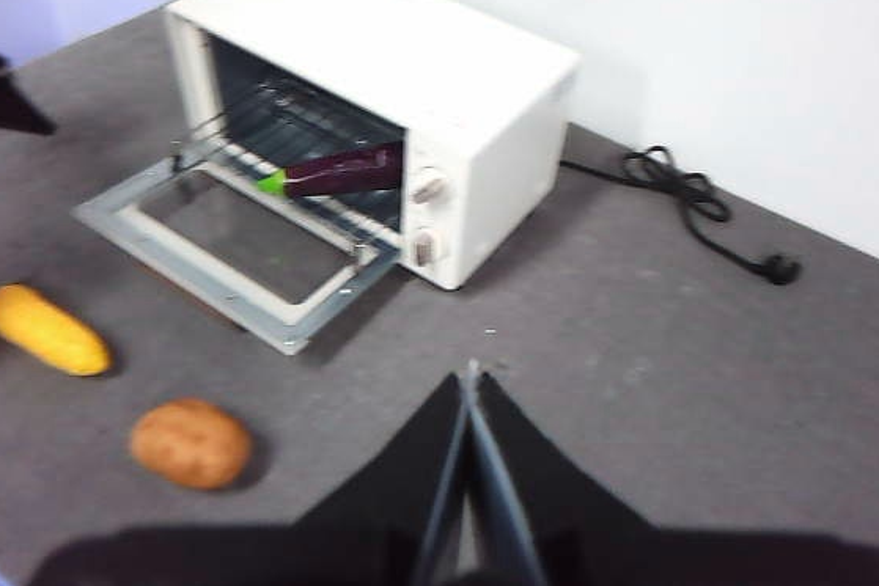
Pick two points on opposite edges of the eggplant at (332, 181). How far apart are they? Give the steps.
True span ≈ 3.9 cm
Endpoints: (327, 156), (335, 196)
Apparent span = √((335 - 327)² + (196 - 156)²) = 41 px
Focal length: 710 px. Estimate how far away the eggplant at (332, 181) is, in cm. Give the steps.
Depth = focal length × true span / apparent span = 710 × 3.9 / 41 = 67.5 cm
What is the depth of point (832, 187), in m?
0.834
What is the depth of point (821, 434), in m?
0.673
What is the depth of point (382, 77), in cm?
64.2
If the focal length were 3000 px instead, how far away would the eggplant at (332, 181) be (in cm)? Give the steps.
Depth = focal length × true span / apparent span = 3000 × 3.9 / 41 = 285.4 cm
